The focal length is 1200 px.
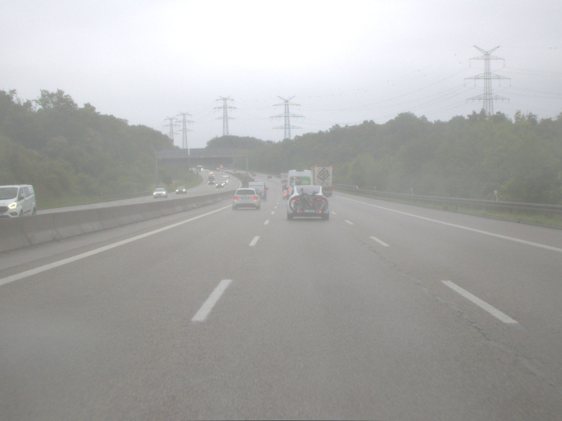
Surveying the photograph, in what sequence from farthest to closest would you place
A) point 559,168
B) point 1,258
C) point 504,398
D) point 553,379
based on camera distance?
point 559,168 > point 1,258 > point 553,379 > point 504,398

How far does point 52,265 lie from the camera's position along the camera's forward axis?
76.6 ft

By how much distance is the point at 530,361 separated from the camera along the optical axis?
10.7m

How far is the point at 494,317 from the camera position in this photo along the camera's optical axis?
14207 mm

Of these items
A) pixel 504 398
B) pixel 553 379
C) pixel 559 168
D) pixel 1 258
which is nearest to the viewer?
pixel 504 398

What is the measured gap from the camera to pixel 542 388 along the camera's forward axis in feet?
29.9

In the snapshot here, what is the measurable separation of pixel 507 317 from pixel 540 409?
5724 mm

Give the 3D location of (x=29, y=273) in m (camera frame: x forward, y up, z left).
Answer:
(20.96, -1.09, 4.38)

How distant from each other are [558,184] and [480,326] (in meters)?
52.1

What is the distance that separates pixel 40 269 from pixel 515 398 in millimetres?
14390

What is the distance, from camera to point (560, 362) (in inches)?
410

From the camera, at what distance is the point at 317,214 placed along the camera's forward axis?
171 ft

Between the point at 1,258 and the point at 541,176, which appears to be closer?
the point at 1,258

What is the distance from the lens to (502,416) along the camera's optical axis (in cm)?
797

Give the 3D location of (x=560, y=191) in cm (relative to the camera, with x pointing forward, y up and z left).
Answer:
(6291, 97, -1457)

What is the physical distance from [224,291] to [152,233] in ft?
66.6

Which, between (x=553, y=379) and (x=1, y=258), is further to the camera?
(x=1, y=258)

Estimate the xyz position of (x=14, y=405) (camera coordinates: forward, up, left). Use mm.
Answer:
(8403, -1355, 1864)

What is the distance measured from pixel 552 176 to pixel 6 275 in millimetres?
48786

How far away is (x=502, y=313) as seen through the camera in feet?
48.0

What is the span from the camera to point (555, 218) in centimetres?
4685

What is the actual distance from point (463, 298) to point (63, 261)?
10.6m
